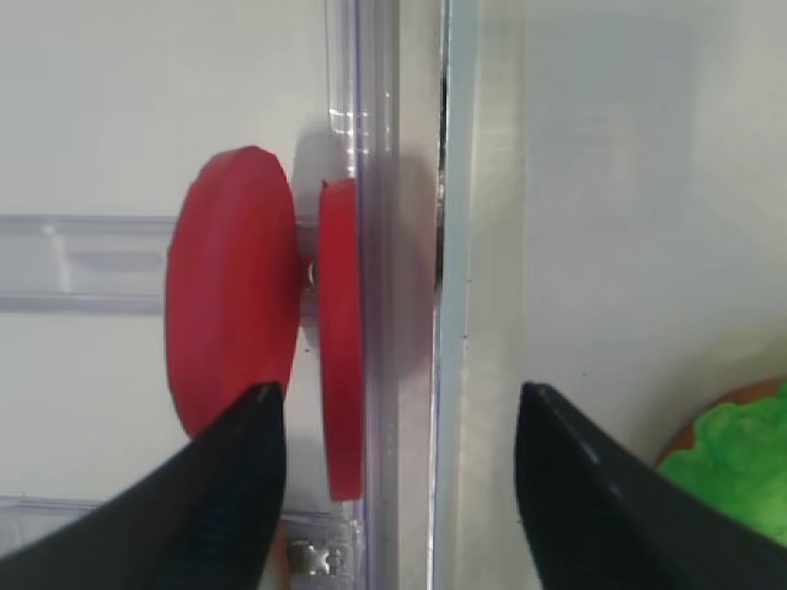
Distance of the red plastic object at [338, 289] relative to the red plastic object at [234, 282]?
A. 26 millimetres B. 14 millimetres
A. 26 millimetres
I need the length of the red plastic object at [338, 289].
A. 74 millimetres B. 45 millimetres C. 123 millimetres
A. 74 millimetres
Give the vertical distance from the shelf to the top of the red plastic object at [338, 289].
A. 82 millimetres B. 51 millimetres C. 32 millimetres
A. 82 millimetres
